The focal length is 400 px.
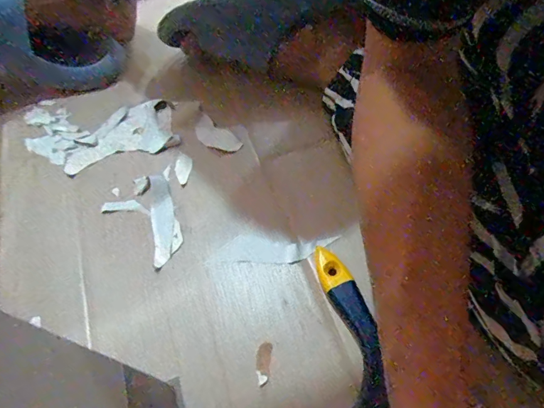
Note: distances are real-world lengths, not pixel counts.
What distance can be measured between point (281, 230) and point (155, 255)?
0.410 ft

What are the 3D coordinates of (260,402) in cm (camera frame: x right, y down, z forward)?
(-0.9, 16.1, 32.6)

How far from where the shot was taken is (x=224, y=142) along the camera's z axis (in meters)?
0.466

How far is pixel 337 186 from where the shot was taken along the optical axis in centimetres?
40.7

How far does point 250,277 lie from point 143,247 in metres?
0.117

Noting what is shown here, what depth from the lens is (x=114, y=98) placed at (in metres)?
0.512

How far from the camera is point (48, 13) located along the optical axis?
429mm

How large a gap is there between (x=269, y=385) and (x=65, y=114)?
395 mm

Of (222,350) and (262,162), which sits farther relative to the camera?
(262,162)

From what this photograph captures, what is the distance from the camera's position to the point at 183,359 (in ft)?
1.137

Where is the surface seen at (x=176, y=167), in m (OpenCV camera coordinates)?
(-0.105, -0.040, 0.450)

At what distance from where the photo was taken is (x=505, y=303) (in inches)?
10.65

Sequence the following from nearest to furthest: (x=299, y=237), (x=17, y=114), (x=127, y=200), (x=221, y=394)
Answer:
(x=221, y=394) < (x=299, y=237) < (x=127, y=200) < (x=17, y=114)

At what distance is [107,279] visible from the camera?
403 mm

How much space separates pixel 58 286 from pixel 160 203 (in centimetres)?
12.1

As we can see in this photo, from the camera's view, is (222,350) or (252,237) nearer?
(222,350)

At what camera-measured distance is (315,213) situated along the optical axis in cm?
40.5

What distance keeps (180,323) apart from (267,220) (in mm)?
128

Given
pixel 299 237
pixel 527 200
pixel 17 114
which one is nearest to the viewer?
pixel 527 200

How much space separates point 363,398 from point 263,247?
0.160 m

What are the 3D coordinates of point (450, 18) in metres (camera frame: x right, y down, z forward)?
(0.142, -0.148, 0.311)

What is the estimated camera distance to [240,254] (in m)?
0.397
